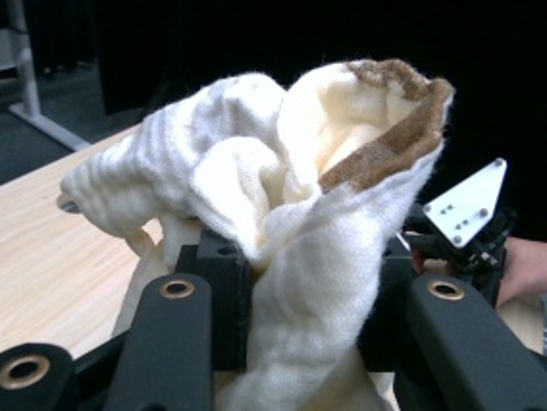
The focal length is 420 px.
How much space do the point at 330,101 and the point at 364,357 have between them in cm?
5.3

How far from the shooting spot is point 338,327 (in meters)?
0.073

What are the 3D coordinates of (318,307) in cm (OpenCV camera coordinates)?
(0.8, 1.8, 7.3)

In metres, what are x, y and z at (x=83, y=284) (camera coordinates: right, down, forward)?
(-0.185, 0.077, 0.398)

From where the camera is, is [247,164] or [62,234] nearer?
[247,164]

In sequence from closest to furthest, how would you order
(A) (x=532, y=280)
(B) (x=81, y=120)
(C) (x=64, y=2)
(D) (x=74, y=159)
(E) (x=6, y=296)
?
1. (E) (x=6, y=296)
2. (A) (x=532, y=280)
3. (D) (x=74, y=159)
4. (B) (x=81, y=120)
5. (C) (x=64, y=2)

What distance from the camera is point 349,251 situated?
0.071 meters

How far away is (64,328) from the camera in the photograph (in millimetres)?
357

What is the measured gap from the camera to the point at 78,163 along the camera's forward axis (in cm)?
54.2

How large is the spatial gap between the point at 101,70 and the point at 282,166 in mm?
1677

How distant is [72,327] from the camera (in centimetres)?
36.1

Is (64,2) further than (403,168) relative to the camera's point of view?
Yes

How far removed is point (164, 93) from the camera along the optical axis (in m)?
1.694

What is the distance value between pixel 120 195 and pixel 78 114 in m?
2.037

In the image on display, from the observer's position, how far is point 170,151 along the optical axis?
10.3 centimetres

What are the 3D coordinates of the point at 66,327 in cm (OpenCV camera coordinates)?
(-18.3, 10.7, 36.0)

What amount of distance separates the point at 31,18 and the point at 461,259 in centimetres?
226.5

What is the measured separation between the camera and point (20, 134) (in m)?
1.709

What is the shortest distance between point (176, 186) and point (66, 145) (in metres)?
1.820

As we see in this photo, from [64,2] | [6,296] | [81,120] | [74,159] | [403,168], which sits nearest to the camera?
[403,168]

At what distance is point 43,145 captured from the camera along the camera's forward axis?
5.511 ft

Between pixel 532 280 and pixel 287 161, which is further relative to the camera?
pixel 532 280

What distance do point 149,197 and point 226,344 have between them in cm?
5.1
